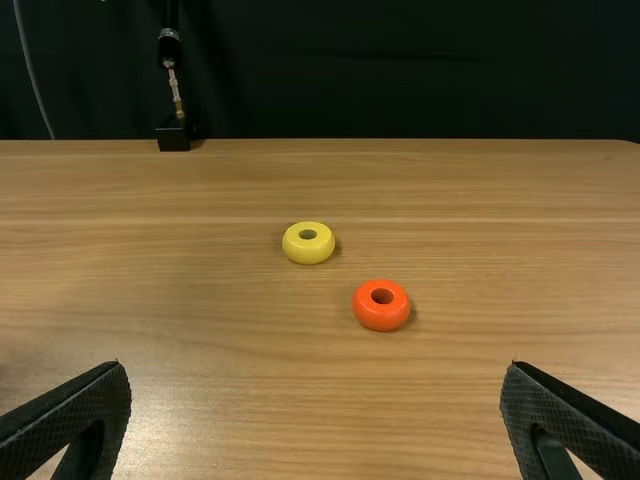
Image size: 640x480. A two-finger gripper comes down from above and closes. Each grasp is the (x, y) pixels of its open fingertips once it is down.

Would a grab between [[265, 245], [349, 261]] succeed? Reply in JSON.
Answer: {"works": true}

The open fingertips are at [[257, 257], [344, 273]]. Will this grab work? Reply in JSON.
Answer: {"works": false, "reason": "slips"}

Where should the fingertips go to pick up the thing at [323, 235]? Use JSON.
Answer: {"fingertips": [[271, 250], [344, 248]]}

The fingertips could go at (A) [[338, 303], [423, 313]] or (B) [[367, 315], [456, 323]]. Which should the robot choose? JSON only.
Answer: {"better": "A", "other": "finger_hits_object"}

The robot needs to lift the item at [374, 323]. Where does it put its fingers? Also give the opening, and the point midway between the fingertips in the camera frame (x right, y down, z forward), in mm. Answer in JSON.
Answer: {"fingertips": [[339, 305], [422, 318]], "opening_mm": 64, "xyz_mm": [51, 54, 301]}

